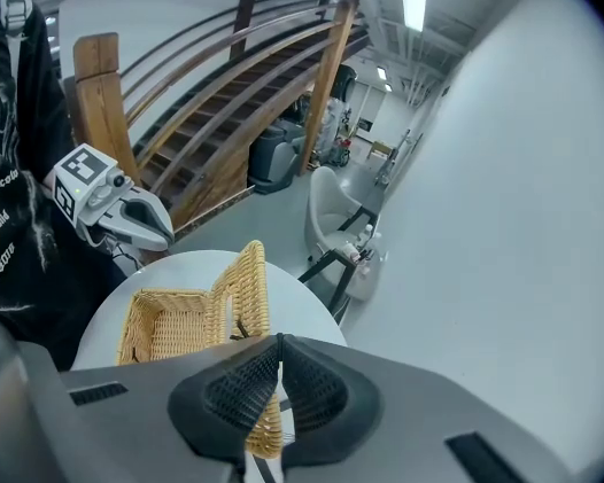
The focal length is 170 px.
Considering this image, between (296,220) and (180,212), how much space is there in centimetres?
116.5

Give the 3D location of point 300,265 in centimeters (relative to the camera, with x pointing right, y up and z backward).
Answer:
(-1.3, -21.8, -156.4)

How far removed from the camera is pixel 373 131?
3975 mm

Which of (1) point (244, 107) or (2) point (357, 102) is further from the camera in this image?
(2) point (357, 102)

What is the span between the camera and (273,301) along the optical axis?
13.60 inches

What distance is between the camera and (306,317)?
0.340 meters

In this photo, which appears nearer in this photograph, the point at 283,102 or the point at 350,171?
the point at 283,102

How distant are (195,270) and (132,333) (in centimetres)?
18.6

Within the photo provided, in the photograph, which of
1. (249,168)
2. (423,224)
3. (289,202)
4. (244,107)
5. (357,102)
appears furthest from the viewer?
(357,102)

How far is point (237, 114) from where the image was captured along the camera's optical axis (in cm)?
136.6

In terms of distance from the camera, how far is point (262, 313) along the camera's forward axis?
5.01 inches

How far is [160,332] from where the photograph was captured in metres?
0.221

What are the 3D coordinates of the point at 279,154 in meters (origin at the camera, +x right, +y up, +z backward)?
(-0.222, 0.934, -1.750)

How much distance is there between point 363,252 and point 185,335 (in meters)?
0.823

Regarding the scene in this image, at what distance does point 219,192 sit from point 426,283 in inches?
62.92

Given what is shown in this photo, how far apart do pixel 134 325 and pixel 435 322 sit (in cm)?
62.4

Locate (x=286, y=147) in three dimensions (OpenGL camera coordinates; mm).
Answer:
(-148, 1012, -1748)

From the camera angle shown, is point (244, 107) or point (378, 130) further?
point (378, 130)

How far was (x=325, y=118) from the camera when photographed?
2.456 meters

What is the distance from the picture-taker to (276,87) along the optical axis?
1.443 metres

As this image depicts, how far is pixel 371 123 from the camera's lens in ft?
12.799

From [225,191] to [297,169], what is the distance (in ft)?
4.173

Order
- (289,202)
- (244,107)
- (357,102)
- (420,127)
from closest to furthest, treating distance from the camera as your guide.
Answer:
(244,107), (289,202), (420,127), (357,102)
